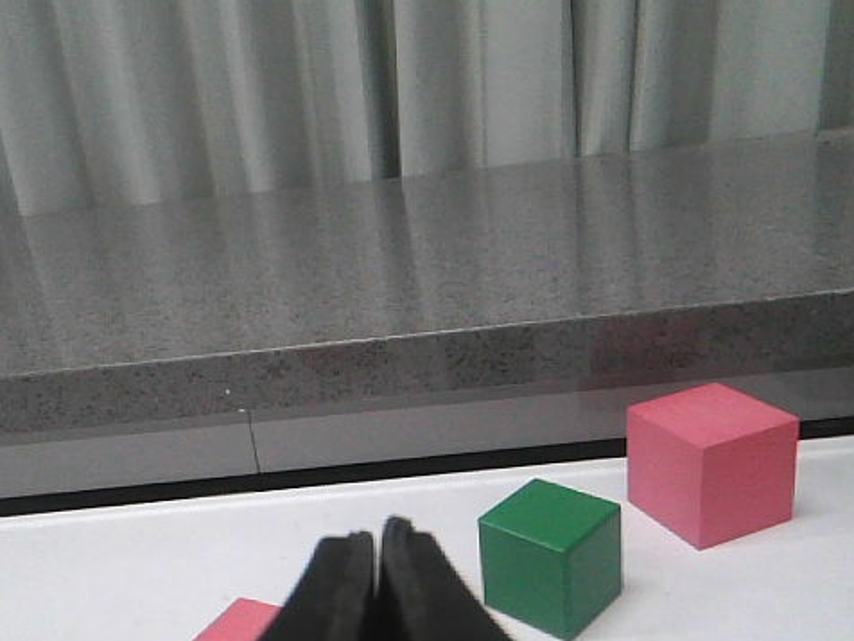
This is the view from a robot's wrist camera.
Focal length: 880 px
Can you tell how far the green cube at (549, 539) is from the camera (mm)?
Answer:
approx. 392 mm
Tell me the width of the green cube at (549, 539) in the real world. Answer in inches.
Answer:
approx. 2.8 in
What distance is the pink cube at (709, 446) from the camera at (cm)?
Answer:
approx. 43.6 cm
